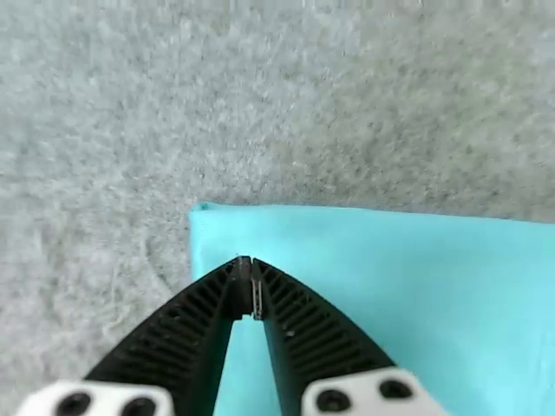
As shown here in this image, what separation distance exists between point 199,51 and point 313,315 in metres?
0.127

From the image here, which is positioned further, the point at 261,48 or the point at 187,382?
the point at 261,48

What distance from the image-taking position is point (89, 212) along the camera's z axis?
0.175 metres

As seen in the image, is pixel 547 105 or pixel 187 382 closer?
pixel 187 382

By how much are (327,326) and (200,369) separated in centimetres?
3.2

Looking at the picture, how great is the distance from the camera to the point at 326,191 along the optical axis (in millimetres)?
188

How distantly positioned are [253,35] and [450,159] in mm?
109

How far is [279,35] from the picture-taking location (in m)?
0.175

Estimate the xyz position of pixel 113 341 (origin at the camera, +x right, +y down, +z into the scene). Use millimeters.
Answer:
(-71, 64, 183)

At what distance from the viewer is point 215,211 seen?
17.7cm

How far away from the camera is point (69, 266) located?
17.7cm

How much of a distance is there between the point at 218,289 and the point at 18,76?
0.131 metres

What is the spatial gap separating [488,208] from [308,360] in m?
0.152

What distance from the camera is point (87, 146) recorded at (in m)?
0.172

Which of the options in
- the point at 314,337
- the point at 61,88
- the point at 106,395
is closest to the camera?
the point at 106,395

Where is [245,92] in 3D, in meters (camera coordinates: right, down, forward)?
(-0.009, -0.050, 0.176)

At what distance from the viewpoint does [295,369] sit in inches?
3.27

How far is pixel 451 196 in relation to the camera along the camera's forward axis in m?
0.194

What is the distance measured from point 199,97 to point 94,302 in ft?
0.342

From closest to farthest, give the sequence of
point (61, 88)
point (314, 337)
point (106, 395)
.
point (106, 395) < point (314, 337) < point (61, 88)

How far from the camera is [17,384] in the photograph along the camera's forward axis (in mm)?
181

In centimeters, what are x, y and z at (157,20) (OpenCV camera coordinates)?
(-4.7, -7.8, 17.0)

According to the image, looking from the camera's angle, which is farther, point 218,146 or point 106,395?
point 218,146
